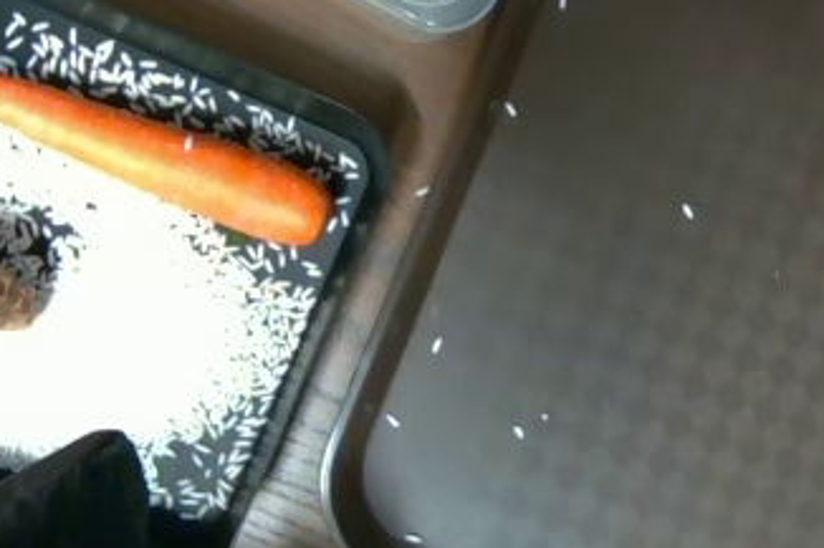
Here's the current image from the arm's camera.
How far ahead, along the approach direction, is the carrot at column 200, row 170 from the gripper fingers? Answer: 7.8 inches
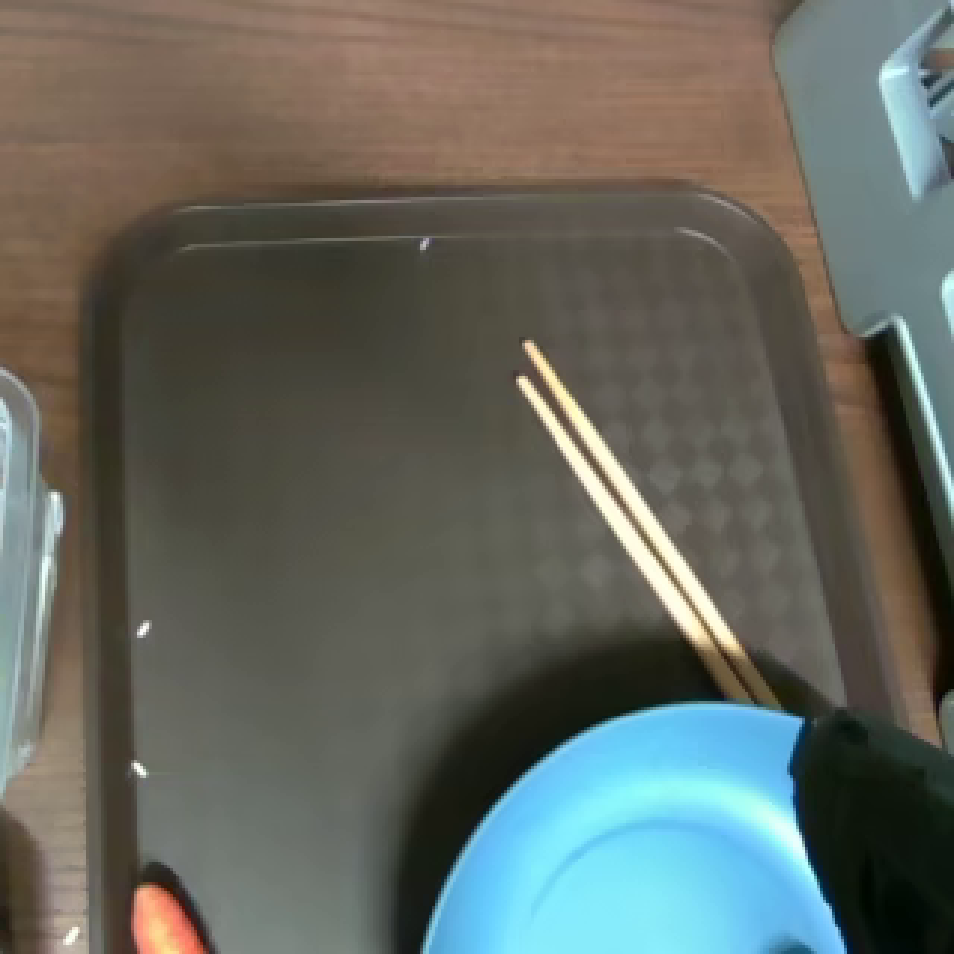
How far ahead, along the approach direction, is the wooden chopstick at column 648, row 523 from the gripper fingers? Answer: 10.1 inches
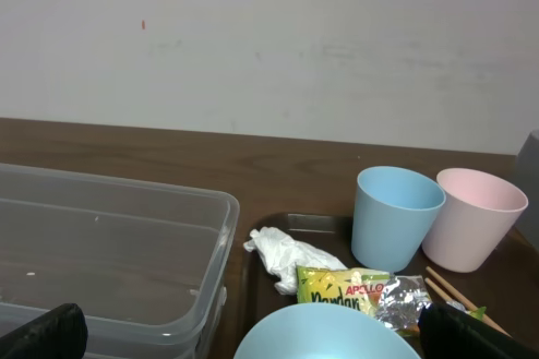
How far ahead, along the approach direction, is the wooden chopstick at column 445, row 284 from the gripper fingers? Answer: 7.4 inches
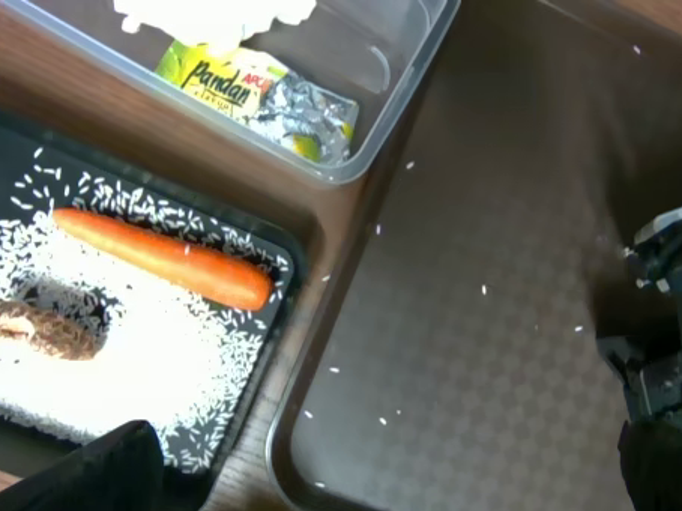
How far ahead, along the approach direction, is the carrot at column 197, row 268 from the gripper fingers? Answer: 7.8 inches
